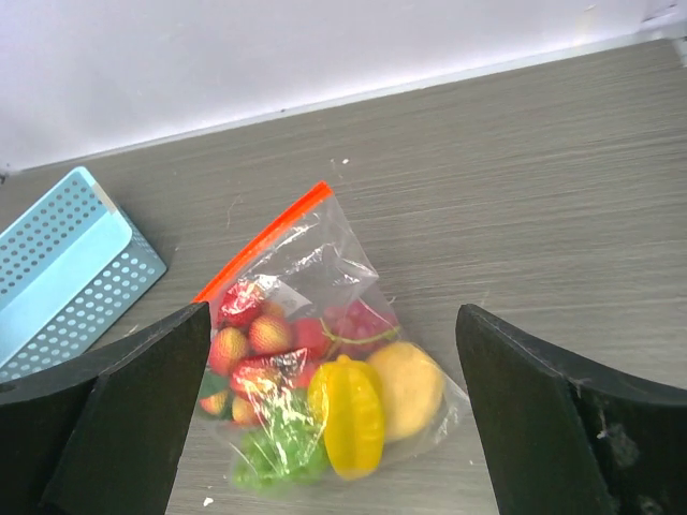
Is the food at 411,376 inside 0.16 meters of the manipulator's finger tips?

No

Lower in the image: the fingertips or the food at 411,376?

The food at 411,376

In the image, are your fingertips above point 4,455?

Yes

